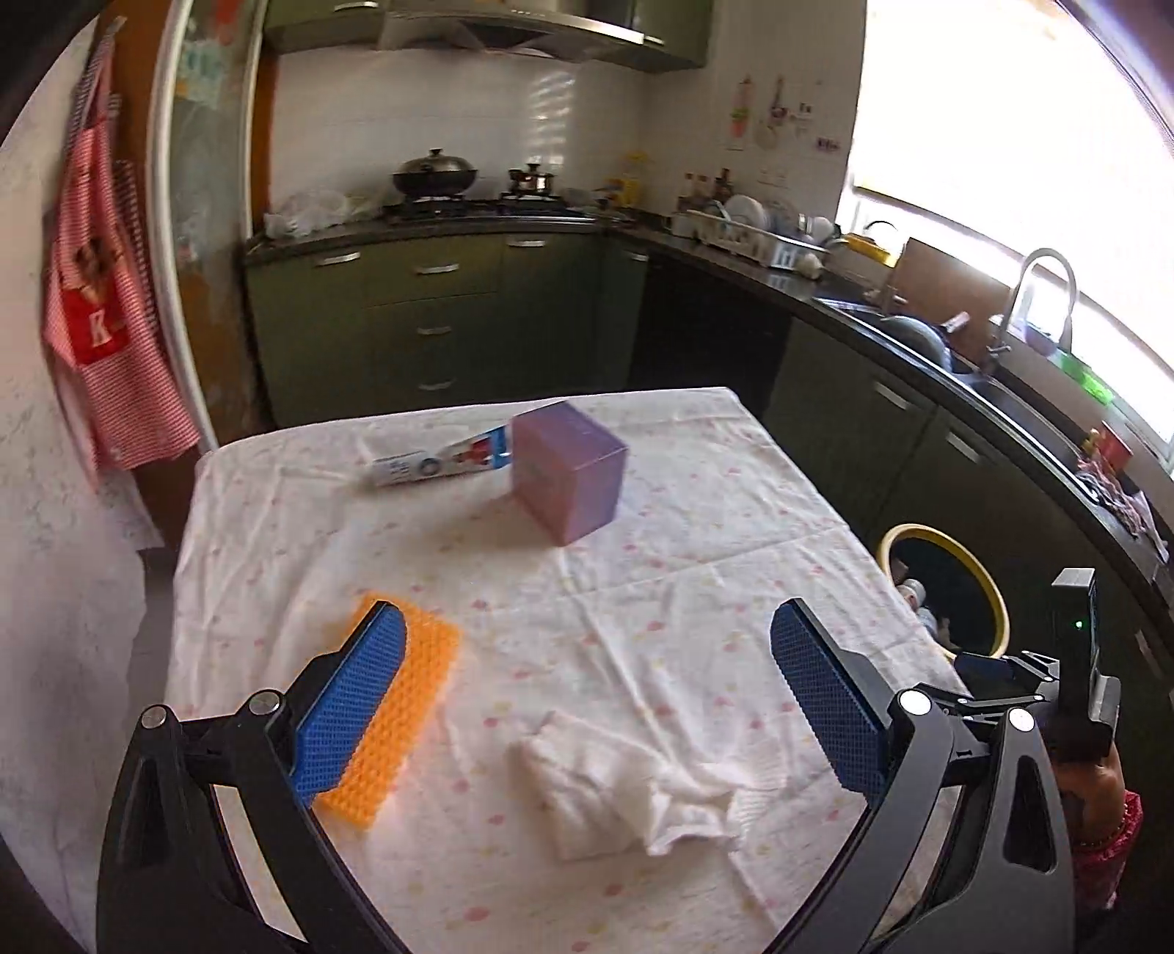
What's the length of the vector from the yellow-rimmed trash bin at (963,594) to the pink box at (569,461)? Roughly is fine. roughly 60 centimetres
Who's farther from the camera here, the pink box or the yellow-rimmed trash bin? the yellow-rimmed trash bin
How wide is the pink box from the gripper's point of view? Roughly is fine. roughly 11 centimetres
